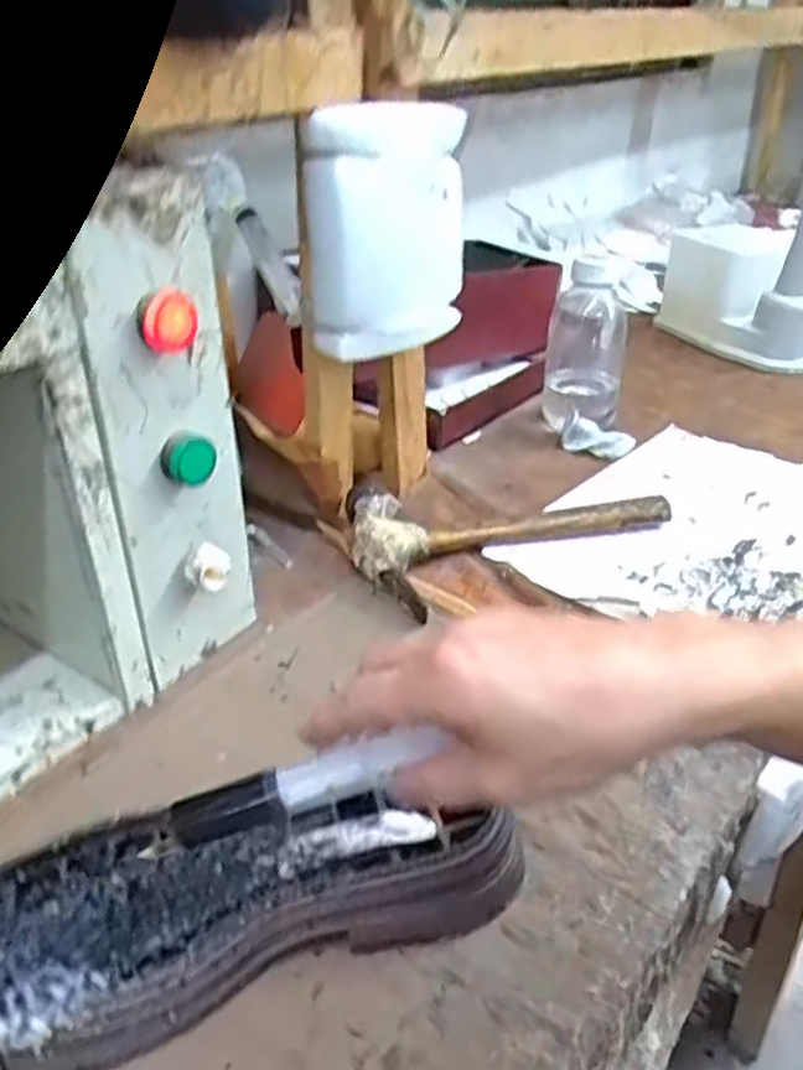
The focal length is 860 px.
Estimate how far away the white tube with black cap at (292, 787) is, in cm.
34.1
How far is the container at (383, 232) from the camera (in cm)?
56.6
